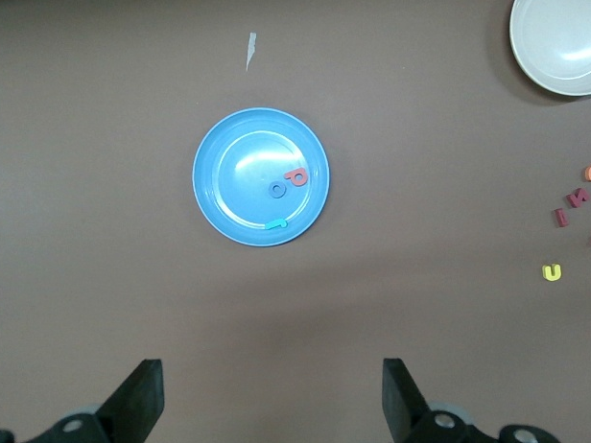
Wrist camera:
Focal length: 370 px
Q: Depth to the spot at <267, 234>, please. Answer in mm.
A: 553 mm
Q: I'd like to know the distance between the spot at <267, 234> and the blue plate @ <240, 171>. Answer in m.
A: 0.102 m
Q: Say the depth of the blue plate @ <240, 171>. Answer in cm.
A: 55.2 cm
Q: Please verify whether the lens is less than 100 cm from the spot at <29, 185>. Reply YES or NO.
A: YES
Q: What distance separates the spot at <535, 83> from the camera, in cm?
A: 54.1 cm
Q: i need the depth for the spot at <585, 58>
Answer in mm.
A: 531 mm
